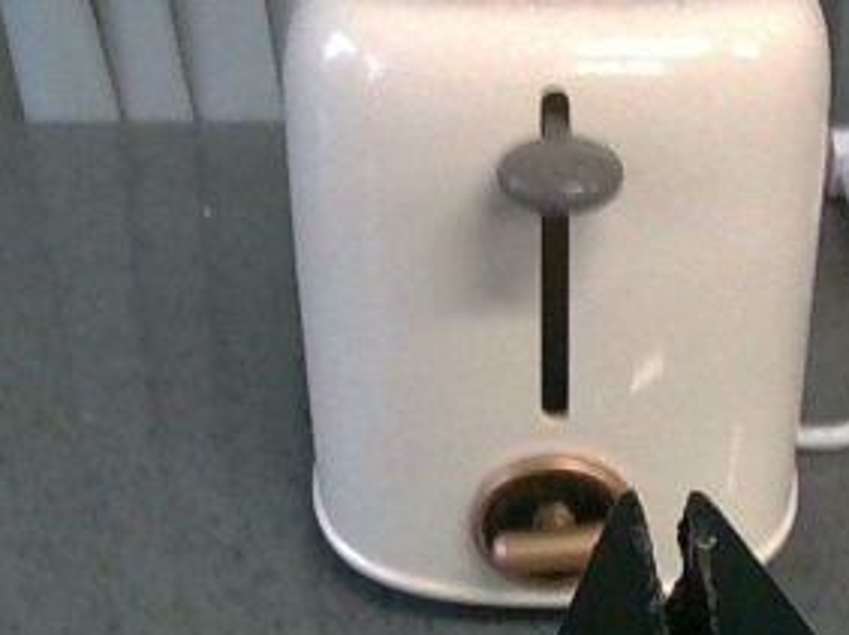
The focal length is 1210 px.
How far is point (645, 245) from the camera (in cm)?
25.8
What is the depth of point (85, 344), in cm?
44.0
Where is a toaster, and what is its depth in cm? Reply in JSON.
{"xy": [561, 148], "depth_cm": 23.0}
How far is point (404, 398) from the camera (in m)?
0.28
